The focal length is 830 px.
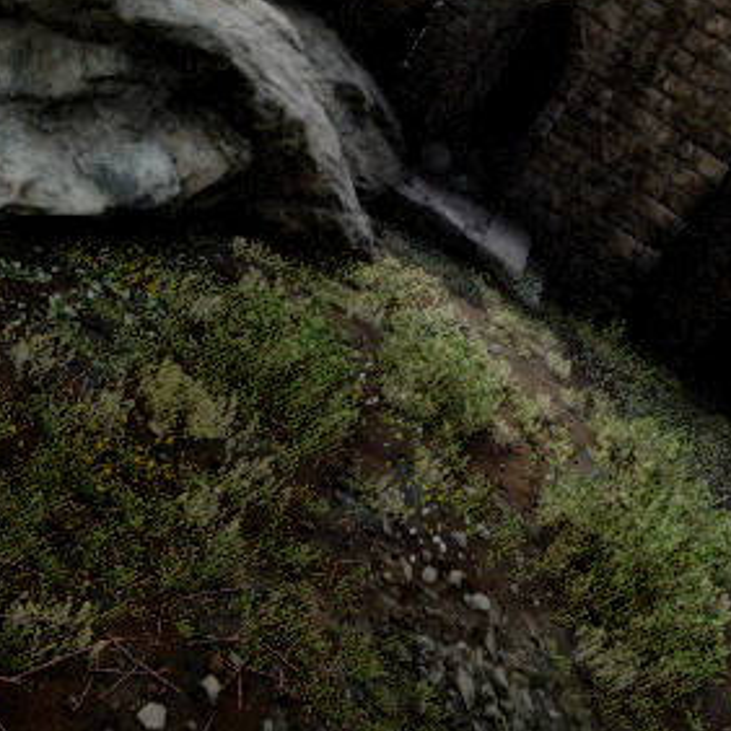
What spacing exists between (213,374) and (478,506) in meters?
2.60

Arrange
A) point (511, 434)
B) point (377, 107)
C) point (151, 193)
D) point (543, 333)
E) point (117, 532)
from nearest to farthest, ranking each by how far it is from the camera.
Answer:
point (117, 532)
point (151, 193)
point (511, 434)
point (543, 333)
point (377, 107)

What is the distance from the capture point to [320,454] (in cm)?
663

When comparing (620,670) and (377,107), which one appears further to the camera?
(377,107)

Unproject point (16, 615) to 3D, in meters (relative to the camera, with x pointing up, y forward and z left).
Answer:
(-1.04, 4.08, 1.51)

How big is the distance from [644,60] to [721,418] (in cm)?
671

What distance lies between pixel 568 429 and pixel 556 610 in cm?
365

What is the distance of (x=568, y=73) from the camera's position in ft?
46.4

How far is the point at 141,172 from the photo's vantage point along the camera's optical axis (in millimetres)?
7850

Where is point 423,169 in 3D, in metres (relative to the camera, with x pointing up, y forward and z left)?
(3.72, 15.15, -1.12)

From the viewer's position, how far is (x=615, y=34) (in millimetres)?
13622

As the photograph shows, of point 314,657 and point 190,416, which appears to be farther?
point 190,416

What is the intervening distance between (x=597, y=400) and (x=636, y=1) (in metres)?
7.16

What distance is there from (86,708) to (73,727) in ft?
0.32

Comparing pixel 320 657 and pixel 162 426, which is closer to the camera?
pixel 320 657

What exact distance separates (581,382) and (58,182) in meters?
7.85

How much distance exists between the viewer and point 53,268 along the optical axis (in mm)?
6418

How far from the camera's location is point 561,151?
14.7 metres

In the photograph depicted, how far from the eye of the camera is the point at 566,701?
21.0 ft

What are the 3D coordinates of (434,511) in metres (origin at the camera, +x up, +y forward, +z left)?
(-1.11, 7.06, -0.59)

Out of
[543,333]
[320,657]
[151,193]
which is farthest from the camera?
[543,333]

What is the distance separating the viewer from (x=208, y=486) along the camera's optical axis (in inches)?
225

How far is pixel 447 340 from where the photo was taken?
9.29 meters
